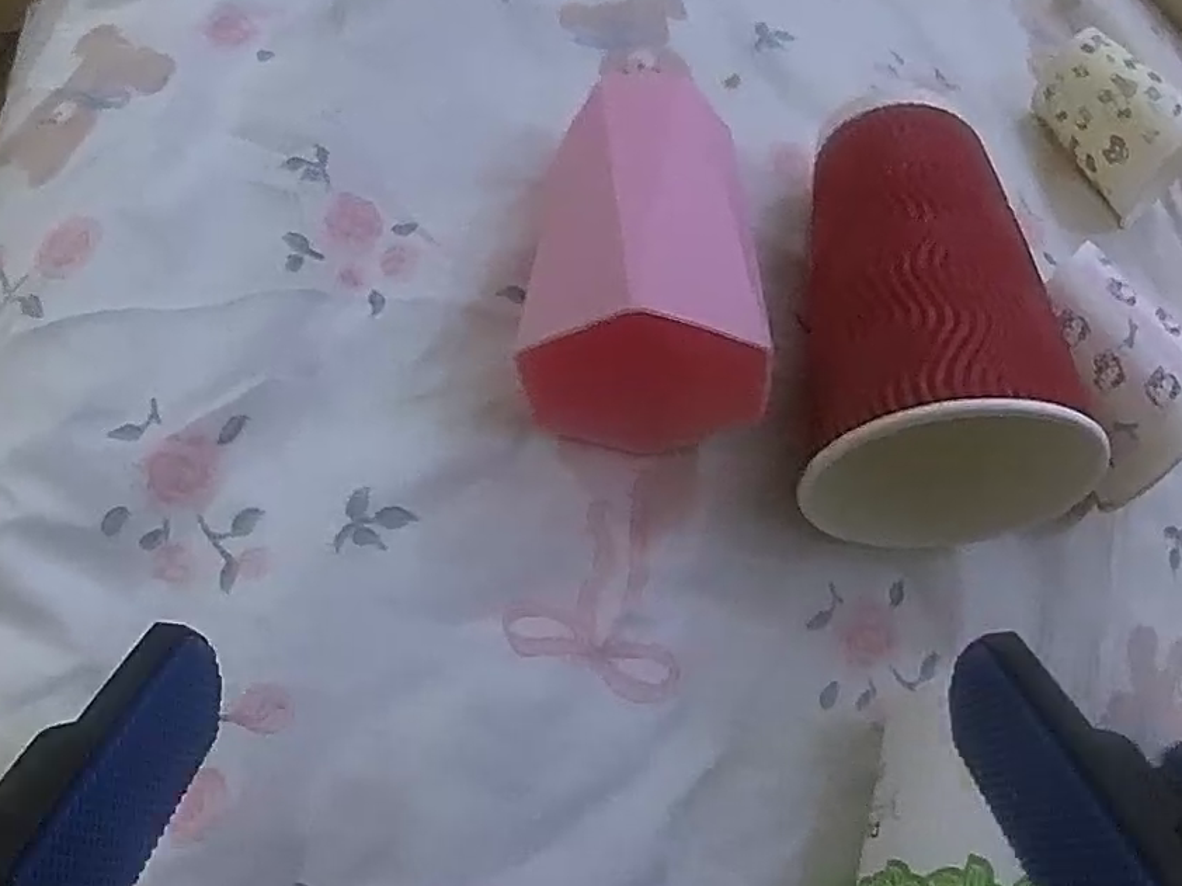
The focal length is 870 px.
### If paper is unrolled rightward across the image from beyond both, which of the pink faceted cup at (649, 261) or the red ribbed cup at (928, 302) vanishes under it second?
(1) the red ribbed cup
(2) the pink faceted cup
1

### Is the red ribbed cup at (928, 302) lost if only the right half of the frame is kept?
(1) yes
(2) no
2

